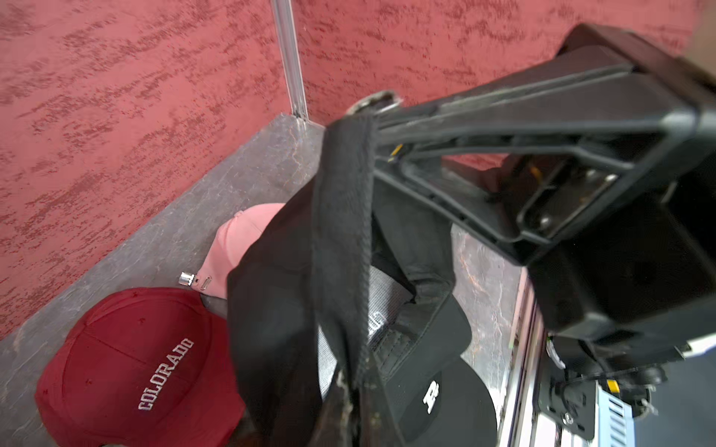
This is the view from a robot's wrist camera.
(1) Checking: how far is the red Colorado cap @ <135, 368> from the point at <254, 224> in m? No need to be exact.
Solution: It comes to 0.23 m.
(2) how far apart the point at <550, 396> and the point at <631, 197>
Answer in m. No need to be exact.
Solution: Roughly 0.40 m.
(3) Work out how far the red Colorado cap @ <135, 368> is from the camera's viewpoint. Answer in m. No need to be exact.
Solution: 0.29 m, roughly.
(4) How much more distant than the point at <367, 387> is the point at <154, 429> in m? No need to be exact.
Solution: Depth difference is 0.24 m.
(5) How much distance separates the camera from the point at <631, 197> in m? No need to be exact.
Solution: It's 0.09 m away.
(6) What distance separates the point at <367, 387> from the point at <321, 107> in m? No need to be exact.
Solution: approx 0.78 m
